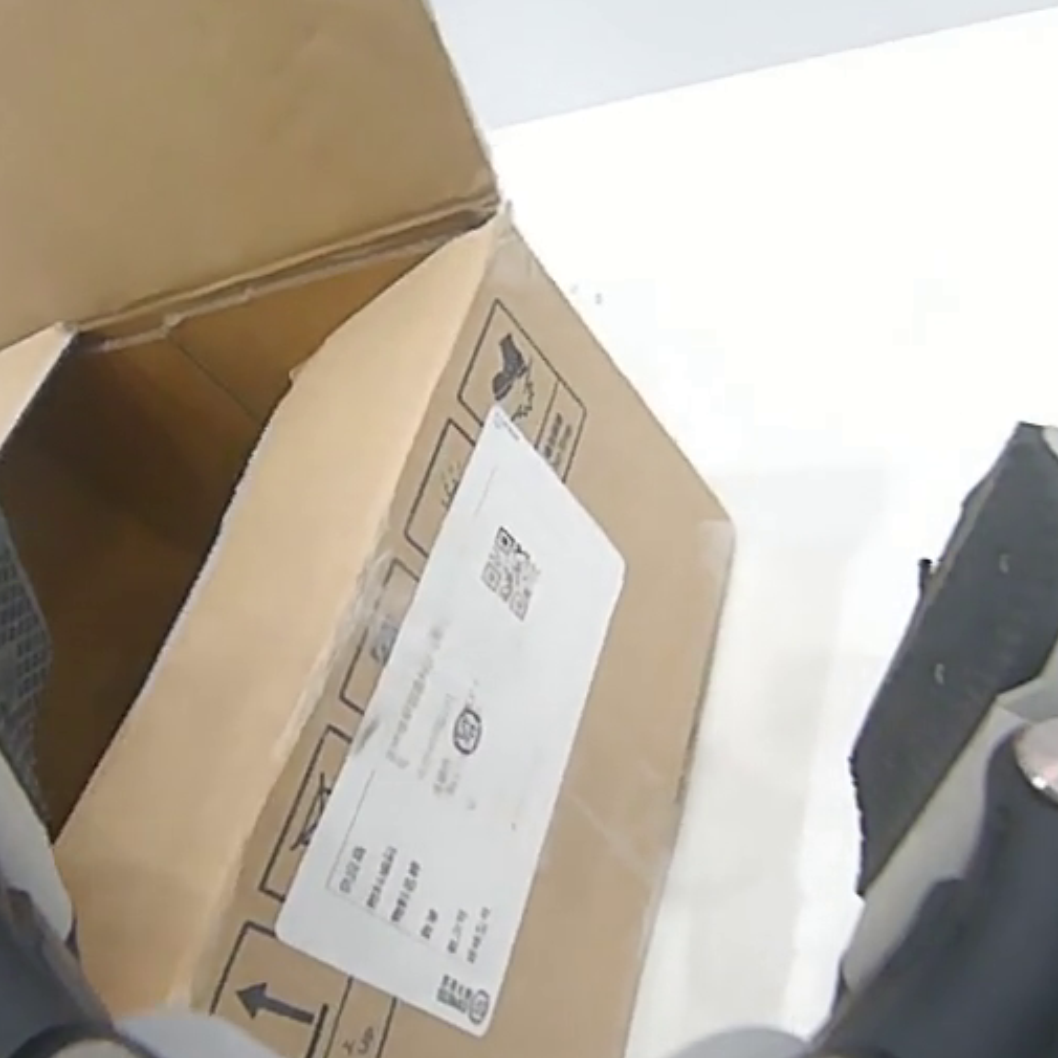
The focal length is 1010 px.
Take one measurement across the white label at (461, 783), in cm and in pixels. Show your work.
True size ≈ 12.3 cm
Opposite edges: (377, 985), (578, 503)
Apparent size = sqrt((578 - 377)^2 + (985 - 503)^2) = 522 px
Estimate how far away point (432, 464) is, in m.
0.226
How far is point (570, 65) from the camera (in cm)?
200.1
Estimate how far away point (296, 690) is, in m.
0.196
